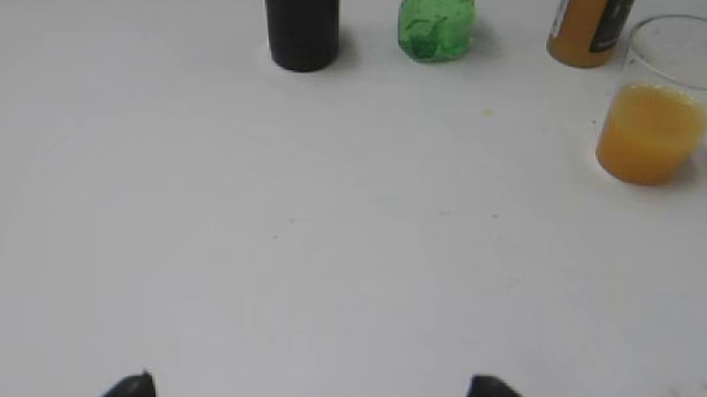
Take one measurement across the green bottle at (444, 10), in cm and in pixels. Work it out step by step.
True span ≈ 5.7 cm
Edges: (402, 3), (474, 15)
Span in pixels = √((474 − 402)² + (15 − 3)²) = 73 px
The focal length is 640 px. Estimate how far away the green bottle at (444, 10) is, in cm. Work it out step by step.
Depth = focal length × true span / span in pixels = 640 × 5.7 / 73 = 50.0 cm
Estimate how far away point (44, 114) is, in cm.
50.4
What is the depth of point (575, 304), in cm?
38.0
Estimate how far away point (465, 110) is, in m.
0.491
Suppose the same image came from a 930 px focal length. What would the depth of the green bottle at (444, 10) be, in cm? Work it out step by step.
Depth = focal length × true span / span in pixels = 930 × 5.7 / 73 = 72.6 cm
